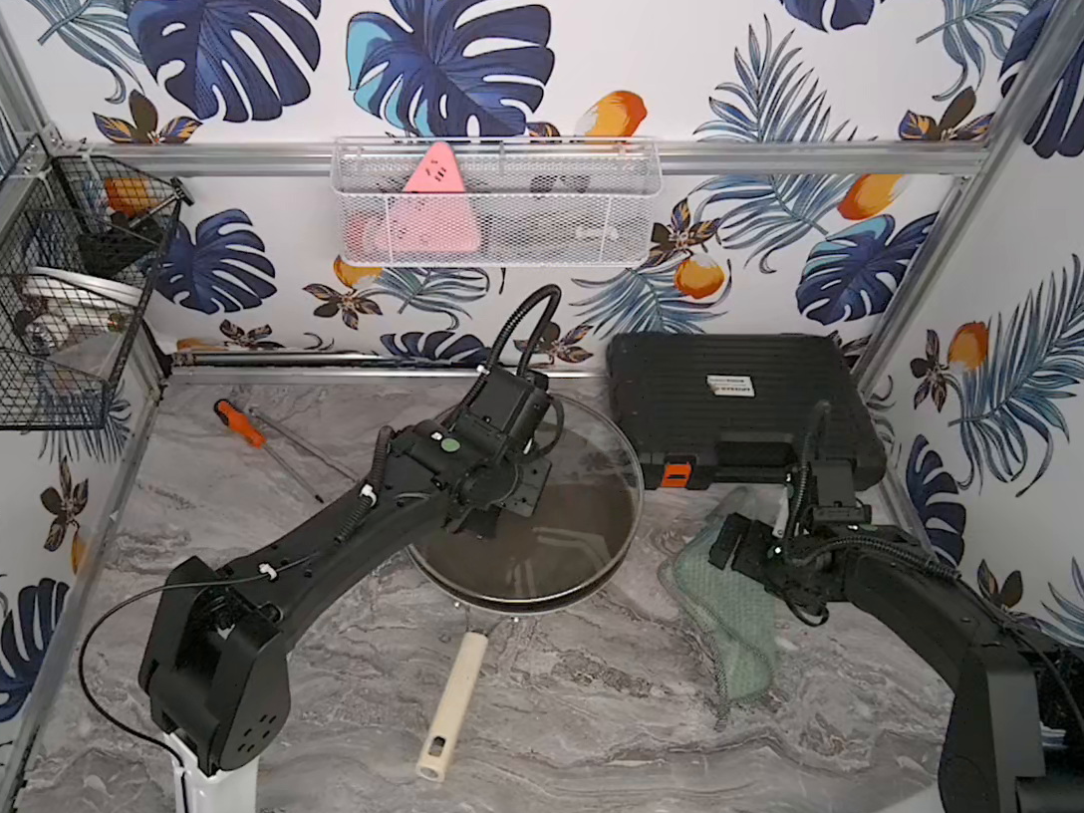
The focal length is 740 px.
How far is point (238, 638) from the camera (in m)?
0.467
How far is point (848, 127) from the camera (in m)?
0.938
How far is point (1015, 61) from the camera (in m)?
0.874
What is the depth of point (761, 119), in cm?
93.0
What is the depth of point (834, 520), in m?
0.732
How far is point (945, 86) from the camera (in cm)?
90.1
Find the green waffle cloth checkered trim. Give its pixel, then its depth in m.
(735, 615), 0.944 m
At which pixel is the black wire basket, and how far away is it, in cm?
(34, 321), 85.2 cm
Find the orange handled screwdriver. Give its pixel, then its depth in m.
(225, 410), 1.161 m
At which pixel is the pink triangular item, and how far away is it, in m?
(432, 214), 0.934 m
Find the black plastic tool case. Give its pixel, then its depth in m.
(707, 407), 1.113 m
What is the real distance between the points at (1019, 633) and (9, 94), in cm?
112.3
